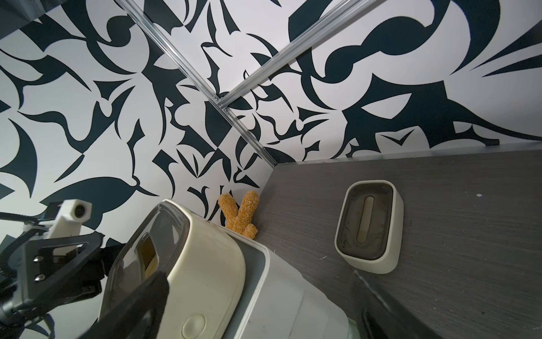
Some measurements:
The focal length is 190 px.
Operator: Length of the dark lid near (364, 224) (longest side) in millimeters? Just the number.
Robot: 181
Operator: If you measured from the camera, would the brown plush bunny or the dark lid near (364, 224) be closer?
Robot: dark lid
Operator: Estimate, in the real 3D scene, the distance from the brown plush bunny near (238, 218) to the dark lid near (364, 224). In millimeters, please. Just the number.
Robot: 489
